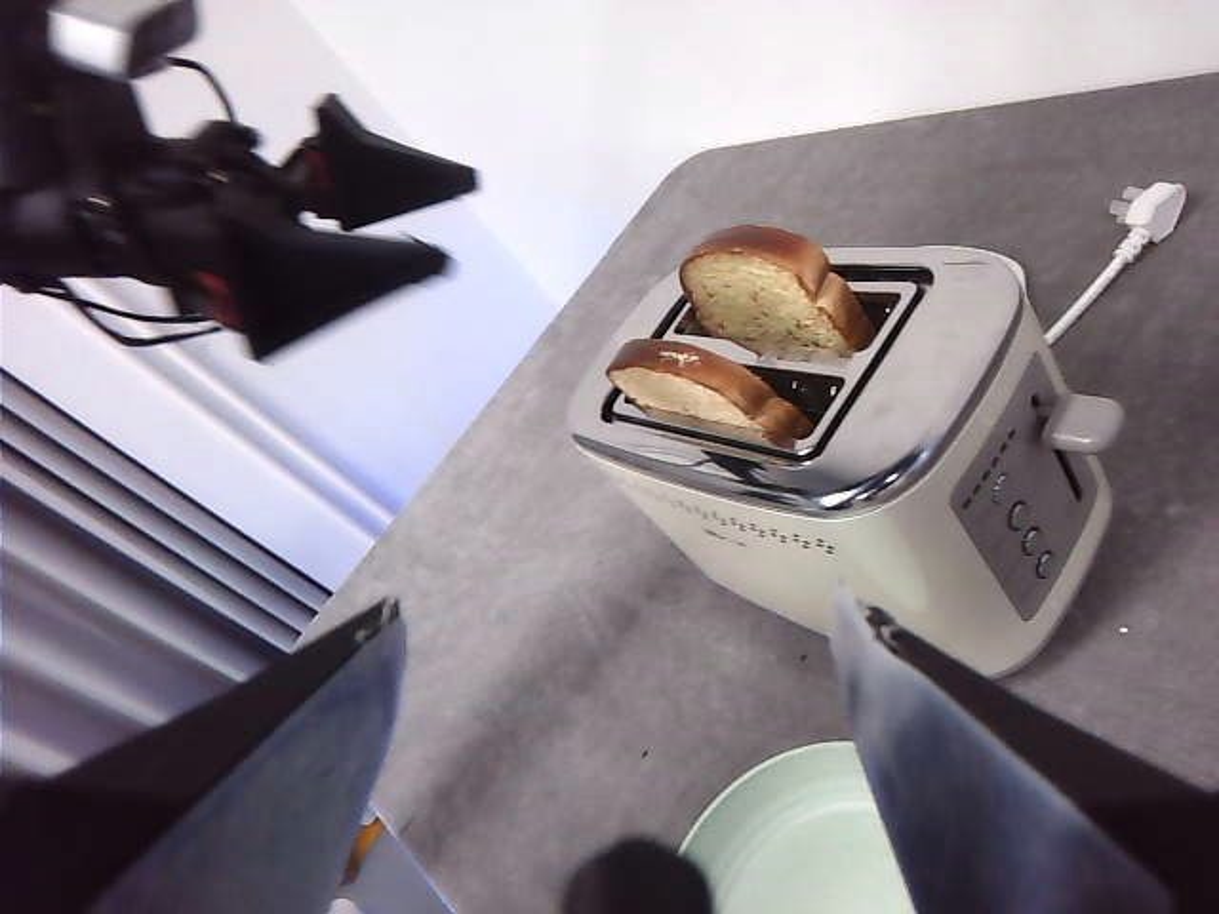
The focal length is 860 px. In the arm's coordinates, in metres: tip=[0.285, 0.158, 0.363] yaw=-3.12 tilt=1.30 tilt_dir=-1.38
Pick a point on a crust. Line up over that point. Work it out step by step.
Crust: pixel (667, 357)
Spot straight below the gripper: below the image
Error right in the image ≈ -0.042 m
Error up in the image ≈ 0.258 m
Image right, in the arm's axes = (cos(yaw), sin(yaw)) = (cos(-3.12), sin(-3.12)) = (-1.000, -0.022)
Image up, in the arm's axes = (-sin(yaw), cos(yaw)) = (0.022, -1.000)
Move = error right × image right + error up × image up = -0.042 × (-1.000, -0.022) + 0.258 × (0.022, -1.000) = (0.048, -0.257) m
New position = tip + move = (0.285, 0.158) + (0.048, -0.257) = (0.333, -0.099) m
Distance to move = √(0.048² + (-0.257)²) = 0.261 m
Already lined up (within 0.02 m)? 0.261 ≥ 0.02, so no
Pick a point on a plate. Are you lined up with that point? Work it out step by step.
Plate: pixel (793, 842)
Spot straight below the gripper: below the image
Error right in the image ≈ -0.100 m
Error up in the image ≈ 0.141 m
Image right, in the arm's axes = (cos(yaw), sin(yaw)) = (cos(-3.12), sin(-3.12)) = (-1.000, -0.022)
Image up, in the arm's axes = (-sin(yaw), cos(yaw)) = (0.022, -1.000)
Move = error right × image right + error up × image up = -0.100 × (-1.000, -0.022) + 0.141 × (0.022, -1.000) = (0.103, -0.139) m
New position = tip + move = (0.285, 0.158) + (0.103, -0.139) = (0.388, 0.019) m
Distance to move = √(0.103² + (-0.139)²) = 0.173 m
Lined up (within 0.02 m)? 0.173 ≥ 0.02, so no
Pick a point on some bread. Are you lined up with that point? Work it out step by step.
Bread: pixel (759, 284)
Spot straight below the gripper: below the image
Error right in the image ≈ 0.005 m
Error up in the image ≈ 0.308 m
Image right, in the arm's axes = (cos(yaw), sin(yaw)) = (cos(-3.12), sin(-3.12)) = (-1.000, -0.022)
Image up, in the arm's axes = (-sin(yaw), cos(yaw)) = (0.022, -1.000)
Move = error right × image right + error up × image up = 0.005 × (-1.000, -0.022) + 0.308 × (0.022, -1.000) = (0.002, -0.308) m
New position = tip + move = (0.285, 0.158) + (0.002, -0.308) = (0.287, -0.150) m
Distance to move = √(0.002² + (-0.308)²) = 0.308 m
Lined up (within 0.02 m)? 0.308 ≥ 0.02, so no
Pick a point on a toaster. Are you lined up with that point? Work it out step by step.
Toaster: pixel (945, 490)
Spot straight below the gripper: below the image
Error right in the image ≈ 0.047 m
Error up in the image ≈ 0.181 m
Image right, in the arm's axes = (cos(yaw), sin(yaw)) = (cos(-3.12), sin(-3.12)) = (-1.000, -0.022)
Image up, in the arm's axes = (-sin(yaw), cos(yaw)) = (0.022, -1.000)
Move = error right × image right + error up × image up = 0.047 × (-1.000, -0.022) + 0.181 × (0.022, -1.000) = (-0.043, -0.182) m
New position = tip + move = (0.285, 0.158) + (-0.043, -0.182) = (0.242, -0.024) m
Distance to move = √((-0.043)² + (-0.182)²) = 0.187 m
Lined up (within 0.02 m)? 0.187 ≥ 0.02, so no
